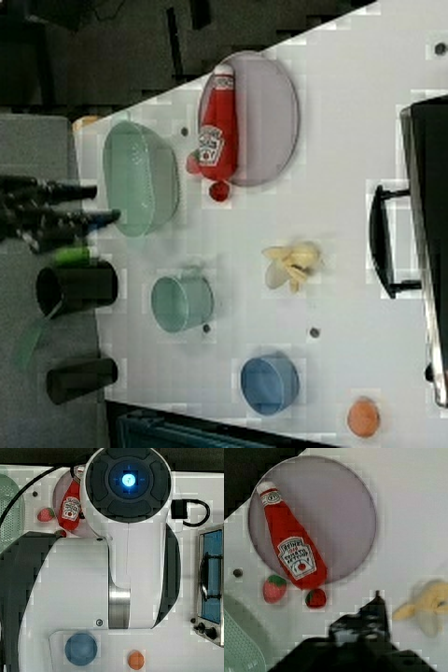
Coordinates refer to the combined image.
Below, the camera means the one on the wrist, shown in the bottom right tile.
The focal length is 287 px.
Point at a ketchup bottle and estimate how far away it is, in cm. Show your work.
Position in the image: (291, 543)
Endpoints: (273, 545), (302, 527)
Size in pixels = √((302 − 273)² + (545 − 527)²) = 34 px
Real size ≈ 5.9 cm
Distance = focal length × real size / size in pixels = 287 × 5.9 / 34 = 49.8 cm
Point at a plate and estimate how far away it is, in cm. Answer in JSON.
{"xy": [322, 509], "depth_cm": 55.2}
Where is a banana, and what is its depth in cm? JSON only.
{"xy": [429, 604], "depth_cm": 56.9}
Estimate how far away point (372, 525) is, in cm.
56.0
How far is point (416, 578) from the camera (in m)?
0.57
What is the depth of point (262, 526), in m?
0.55
